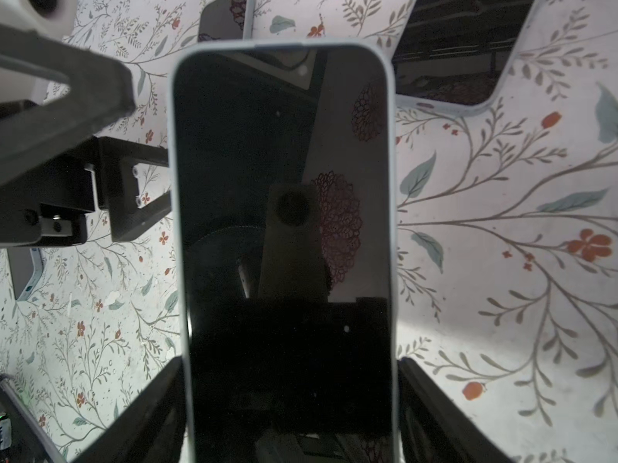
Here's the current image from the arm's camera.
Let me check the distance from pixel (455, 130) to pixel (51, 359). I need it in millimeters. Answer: About 532 millimeters
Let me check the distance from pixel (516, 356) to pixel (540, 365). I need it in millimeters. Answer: About 10 millimeters
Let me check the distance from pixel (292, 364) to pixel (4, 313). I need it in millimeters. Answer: About 635 millimeters
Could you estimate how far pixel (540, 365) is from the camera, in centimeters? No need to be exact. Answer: About 14 centimeters
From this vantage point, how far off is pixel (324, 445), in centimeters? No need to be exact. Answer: About 8 centimeters
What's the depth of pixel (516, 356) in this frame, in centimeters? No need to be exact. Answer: About 15 centimeters
